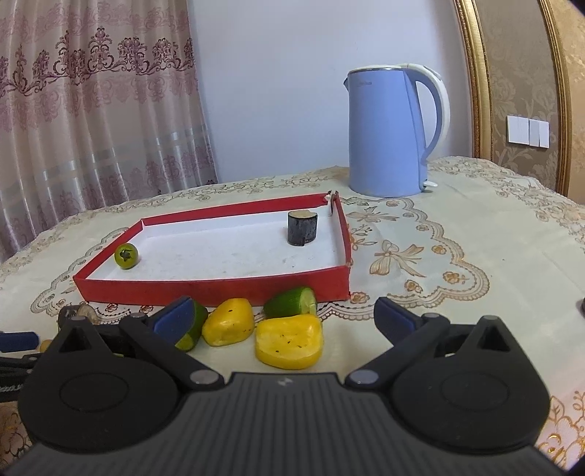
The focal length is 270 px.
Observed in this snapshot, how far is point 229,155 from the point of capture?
4.453ft

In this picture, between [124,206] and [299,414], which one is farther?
[124,206]

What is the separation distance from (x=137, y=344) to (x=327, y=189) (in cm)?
48.7

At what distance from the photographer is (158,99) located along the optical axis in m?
1.100

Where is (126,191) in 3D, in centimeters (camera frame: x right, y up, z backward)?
(-66.1, 16.8, -99.8)

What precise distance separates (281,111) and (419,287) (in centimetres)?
111.5

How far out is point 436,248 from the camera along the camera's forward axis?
10.76 inches

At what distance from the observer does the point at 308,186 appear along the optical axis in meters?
0.556

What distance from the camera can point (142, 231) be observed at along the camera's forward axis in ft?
1.346

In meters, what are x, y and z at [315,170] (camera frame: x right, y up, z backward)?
(0.078, 0.155, -0.674)

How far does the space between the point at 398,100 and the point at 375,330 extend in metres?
0.370

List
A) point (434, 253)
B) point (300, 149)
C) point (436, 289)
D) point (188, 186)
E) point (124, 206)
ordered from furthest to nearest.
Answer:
point (188, 186)
point (300, 149)
point (124, 206)
point (434, 253)
point (436, 289)

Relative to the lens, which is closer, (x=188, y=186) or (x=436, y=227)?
(x=436, y=227)

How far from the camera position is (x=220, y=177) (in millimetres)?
1437

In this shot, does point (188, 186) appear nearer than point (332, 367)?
No

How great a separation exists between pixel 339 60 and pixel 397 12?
0.333m

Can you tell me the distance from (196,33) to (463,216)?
4.813ft

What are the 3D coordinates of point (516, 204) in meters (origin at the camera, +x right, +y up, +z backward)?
(0.399, 0.046, -0.340)

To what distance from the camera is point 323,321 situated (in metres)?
0.208

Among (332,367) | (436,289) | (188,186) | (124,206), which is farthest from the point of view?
(188,186)

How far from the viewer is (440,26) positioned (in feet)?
2.100

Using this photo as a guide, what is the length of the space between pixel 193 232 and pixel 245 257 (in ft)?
0.434

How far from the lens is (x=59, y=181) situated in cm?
76.4
